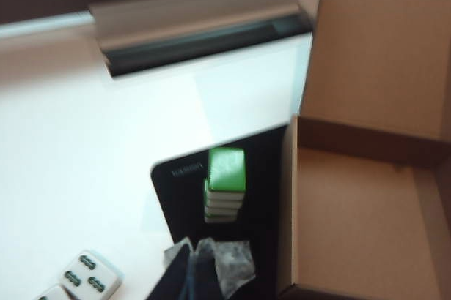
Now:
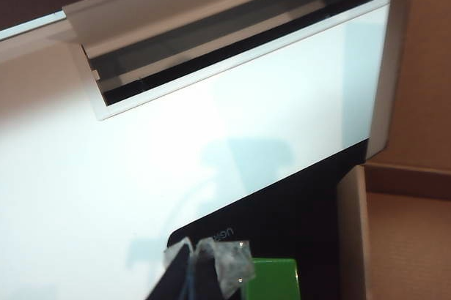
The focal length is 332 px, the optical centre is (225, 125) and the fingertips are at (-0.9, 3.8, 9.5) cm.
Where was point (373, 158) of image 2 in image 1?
[303, 107]
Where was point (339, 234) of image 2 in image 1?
[280, 173]
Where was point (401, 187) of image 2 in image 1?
[326, 141]
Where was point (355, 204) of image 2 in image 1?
[290, 142]
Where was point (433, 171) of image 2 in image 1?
[345, 121]
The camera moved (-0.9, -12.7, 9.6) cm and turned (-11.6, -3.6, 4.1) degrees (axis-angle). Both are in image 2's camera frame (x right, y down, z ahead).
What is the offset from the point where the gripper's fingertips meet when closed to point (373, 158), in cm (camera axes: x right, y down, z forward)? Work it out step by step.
In image 1: (303, 107)
Lens distortion: small
Corrected for the turn = (303, 107) rotated by (11.6, 3.6, -4.1) degrees = (324, 30)
Parallax in y = 30 - 158 = -128 px
Pixels from centre = 30 - 125 = -95 px
Depth = (focal length × move down - pixels from centre × move ahead) / parallax = (332 × (-12.7) - (-95) × 9.6) / (-128) = (-4216.4 - (-912)) / (-128) = -3304.4 / (-128) = 25.8 cm
Right of the camera = (x - centre x) × depth / focal length = (373 - 225) × 25.8 / 332 = 11.5 cm
Down from the camera = (y - centre y) × depth / focal length = (158 - 125) × 25.8 / 332 = 2.6 cm
Offset = (right, down, depth) - fingertips = (11.5, 2.6, 25.8) - (-0.9, 3.8, 9.5) = (12.4, -1.2, 16.3) cm
If I closed now, would that point be between the fingertips? no
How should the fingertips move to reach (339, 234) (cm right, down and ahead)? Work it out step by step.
In image 1: (280, 173)
Lens distortion: small
Corrected for the turn = (280, 173) rotated by (11.6, 3.6, -4.1) degrees = (302, 101)
Parallax in y = 101 - 234 = -133 px
Pixels from centre = 101 - 125 = -24 px
Depth = (focal length × move down - pixels from centre × move ahead) / parallax = (332 × (-12.7) - (-24) × 9.6) / (-133) = (-4216.4 - (-230.4)) / (-133) = -3986 / (-133) = 30.0 cm
Right of the camera = (x - centre x) × depth / focal length = (339 - 225) × 30.0 / 332 = 10.3 cm
Down from the camera = (y - centre y) × depth / focal length = (234 - 125) × 30.0 / 332 = 9.8 cm
Offset = (right, down, depth) - fingertips = (10.3, 9.8, 30.0) - (-0.9, 3.8, 9.5) = (11.2, 6.0, 20.5) cm
If I closed now, would that point be between the fingertips? no
